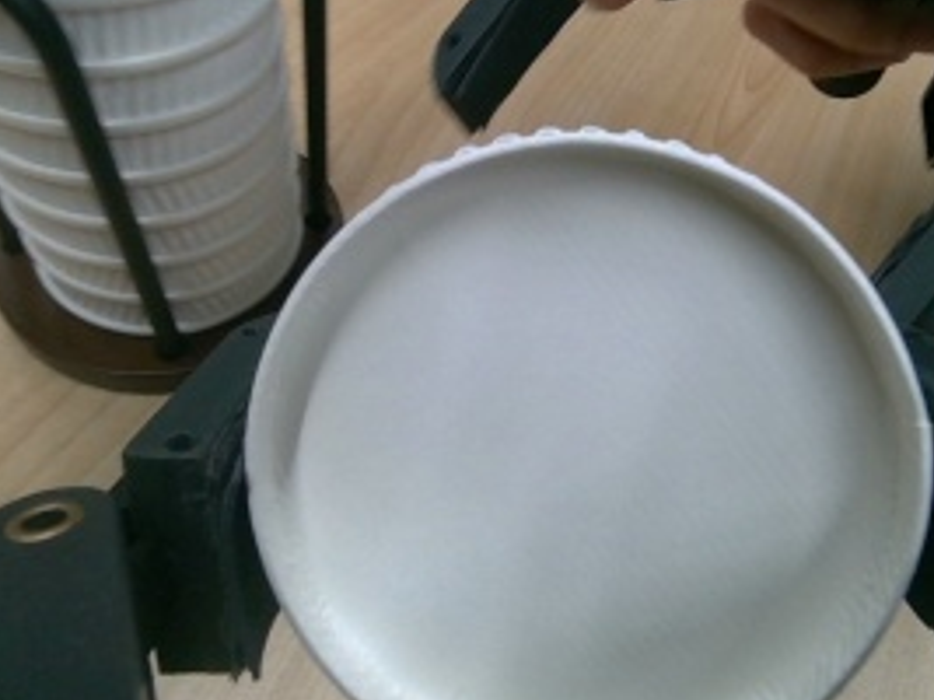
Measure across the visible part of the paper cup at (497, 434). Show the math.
True size ≈ 6.3 cm
Endpoints: (246, 434), (928, 434)
Apparent size = 928 − 246 = 682 px
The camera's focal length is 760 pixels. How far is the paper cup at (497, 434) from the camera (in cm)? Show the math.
Depth = focal length × true size ÷ apparent size = 760 × 6.3 ÷ 682 = 7.0 cm
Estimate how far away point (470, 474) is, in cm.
7.5
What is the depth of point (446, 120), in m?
0.311
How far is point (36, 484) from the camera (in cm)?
20.0
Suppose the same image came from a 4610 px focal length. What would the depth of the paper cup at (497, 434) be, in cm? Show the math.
Depth = focal length × true size ÷ apparent size = 4610 × 6.3 ÷ 682 = 42.6 cm
